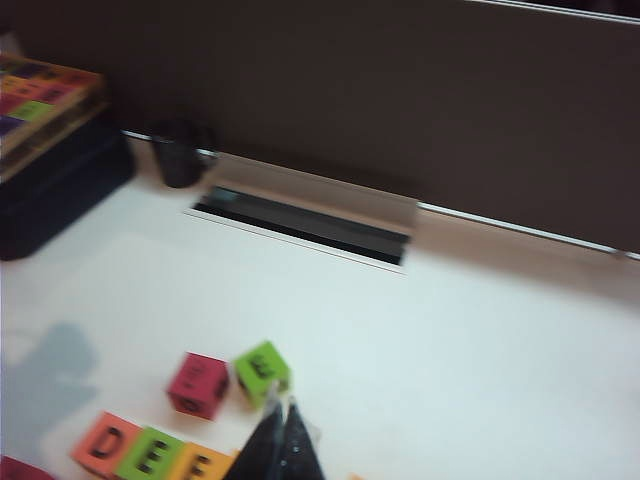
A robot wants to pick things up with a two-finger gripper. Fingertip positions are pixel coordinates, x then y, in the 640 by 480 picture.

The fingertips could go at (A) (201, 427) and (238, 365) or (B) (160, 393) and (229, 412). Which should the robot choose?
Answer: B

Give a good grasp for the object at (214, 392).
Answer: [[172, 372], [233, 402]]

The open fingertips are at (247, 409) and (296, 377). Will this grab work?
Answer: Yes

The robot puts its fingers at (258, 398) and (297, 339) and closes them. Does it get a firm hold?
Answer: No

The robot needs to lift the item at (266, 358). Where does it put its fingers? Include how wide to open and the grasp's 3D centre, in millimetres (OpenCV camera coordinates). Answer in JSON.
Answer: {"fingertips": [[231, 402], [289, 353]], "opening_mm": 90, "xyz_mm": [-77, 167, 549]}

